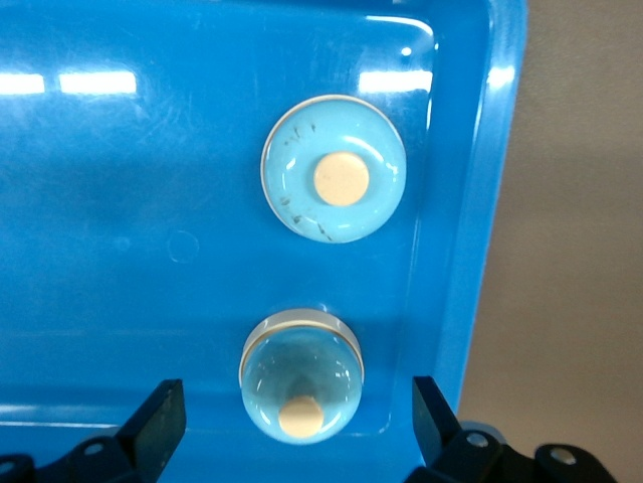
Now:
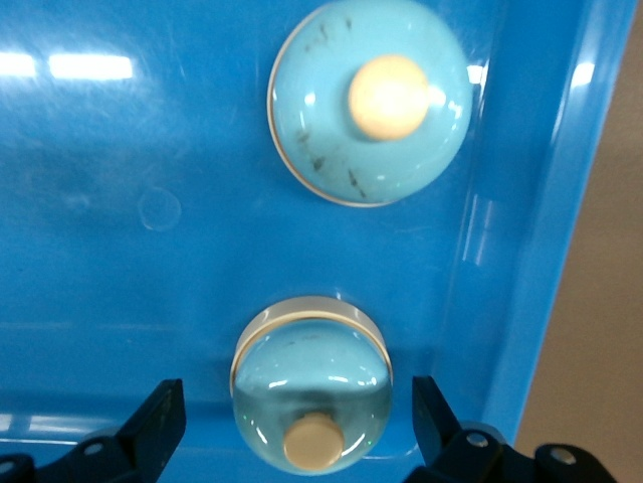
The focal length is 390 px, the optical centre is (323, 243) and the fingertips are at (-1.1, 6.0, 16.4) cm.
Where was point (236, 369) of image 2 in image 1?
[243, 365]
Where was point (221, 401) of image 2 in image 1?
[233, 391]
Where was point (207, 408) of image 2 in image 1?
[221, 396]
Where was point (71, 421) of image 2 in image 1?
[94, 409]
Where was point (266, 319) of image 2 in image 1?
[266, 326]
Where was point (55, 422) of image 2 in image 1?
[78, 410]
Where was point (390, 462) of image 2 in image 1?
[367, 438]
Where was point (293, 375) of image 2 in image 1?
[286, 369]
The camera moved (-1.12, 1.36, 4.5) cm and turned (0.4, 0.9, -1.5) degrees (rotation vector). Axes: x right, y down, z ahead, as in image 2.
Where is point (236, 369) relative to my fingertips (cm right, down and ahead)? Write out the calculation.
Same point in image 1: (243, 365)
Lens distortion: small
Corrected for the turn = (243, 365) rotated by (-0.4, -0.9, 1.5) degrees = (233, 366)
Shift in x = 233 − 236 = -3 px, too small to triangulate
Depth by eye ≈ 14.4 cm
Right of the camera = (x − centre x) × depth ÷ focal length = (236 − 323) × 14.4 ÷ 390 = -3.2 cm
Down from the camera = (y − centre y) × depth ÷ focal length = (369 − 243) × 14.4 ÷ 390 = 4.7 cm
From the fingertips = (right, down, depth) − fingertips = (-3.2, 4.7, 14.4) − (-1.1, 6.0, 16.4) = (-2.1, -1.3, -2.0) cm
Would the fingertips close on that exact spot? maybe
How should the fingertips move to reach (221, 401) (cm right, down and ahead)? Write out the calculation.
Same point in image 1: (233, 391)
Lens distortion: small
Corrected for the turn = (233, 391) rotated by (-0.4, -0.9, 1.5) degrees = (222, 392)
Shift in y = 392 − 401 = -9 px, too small to triangulate
Depth by eye ≈ 16.7 cm
Right of the camera = (x − centre x) × depth ÷ focal length = (221 − 323) × 16.7 ÷ 390 = -4.4 cm
Down from the camera = (y − centre y) × depth ÷ focal length = (401 − 243) × 16.7 ÷ 390 = 6.8 cm
From the fingertips = (right, down, depth) − fingertips = (-4.4, 6.8, 16.7) − (-1.1, 6.0, 16.4) = (-3.3, 0.8, 0.3) cm
Would the fingertips close on that exact spot? maybe
